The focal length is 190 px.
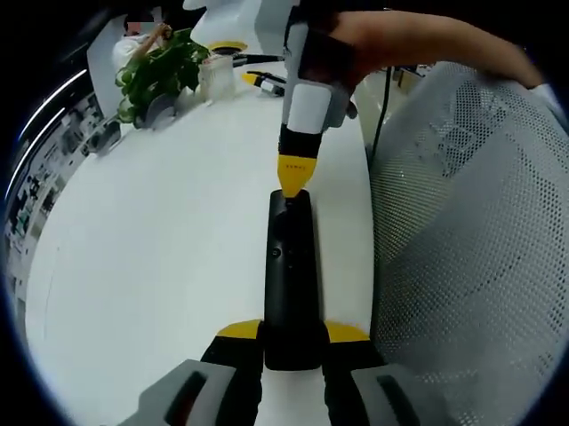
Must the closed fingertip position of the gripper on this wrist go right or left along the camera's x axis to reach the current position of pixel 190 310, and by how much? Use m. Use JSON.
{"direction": "left", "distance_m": 0.082}

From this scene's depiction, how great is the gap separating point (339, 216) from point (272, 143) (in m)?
0.152

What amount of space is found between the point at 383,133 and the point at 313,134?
0.162 m

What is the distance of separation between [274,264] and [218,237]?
6.6cm

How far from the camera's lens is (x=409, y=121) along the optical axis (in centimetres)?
15.6

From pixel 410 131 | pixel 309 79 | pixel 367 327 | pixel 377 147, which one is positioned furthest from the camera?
pixel 377 147

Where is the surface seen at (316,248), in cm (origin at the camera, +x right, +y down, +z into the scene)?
(1.9, 1.8, 15.3)

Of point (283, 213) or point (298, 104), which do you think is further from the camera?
point (283, 213)

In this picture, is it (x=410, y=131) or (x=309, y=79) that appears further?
(x=410, y=131)

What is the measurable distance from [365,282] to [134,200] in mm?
308

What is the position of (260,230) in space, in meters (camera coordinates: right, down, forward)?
(-0.031, 0.003, 0.167)

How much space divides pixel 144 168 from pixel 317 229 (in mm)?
315

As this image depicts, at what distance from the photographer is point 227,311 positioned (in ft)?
0.417

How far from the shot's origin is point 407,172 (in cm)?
15.4

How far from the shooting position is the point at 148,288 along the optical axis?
0.133 meters

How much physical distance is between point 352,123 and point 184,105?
515 mm

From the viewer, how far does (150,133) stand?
1.093 feet

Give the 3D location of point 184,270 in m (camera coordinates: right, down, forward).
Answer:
(-0.099, 0.039, 0.145)

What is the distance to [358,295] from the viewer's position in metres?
0.129

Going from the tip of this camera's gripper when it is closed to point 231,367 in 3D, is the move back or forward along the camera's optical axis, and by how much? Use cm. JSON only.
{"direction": "back", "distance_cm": 6.8}

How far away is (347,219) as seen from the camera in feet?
0.550

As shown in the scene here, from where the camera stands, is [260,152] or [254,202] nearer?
[254,202]

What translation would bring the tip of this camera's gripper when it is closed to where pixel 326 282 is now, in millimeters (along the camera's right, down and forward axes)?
(27, -8, 13)

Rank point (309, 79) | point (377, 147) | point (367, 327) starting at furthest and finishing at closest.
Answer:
point (377, 147)
point (367, 327)
point (309, 79)

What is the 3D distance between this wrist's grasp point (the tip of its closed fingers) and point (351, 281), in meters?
0.049

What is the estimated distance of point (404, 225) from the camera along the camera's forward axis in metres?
0.146

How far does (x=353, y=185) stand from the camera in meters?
0.192
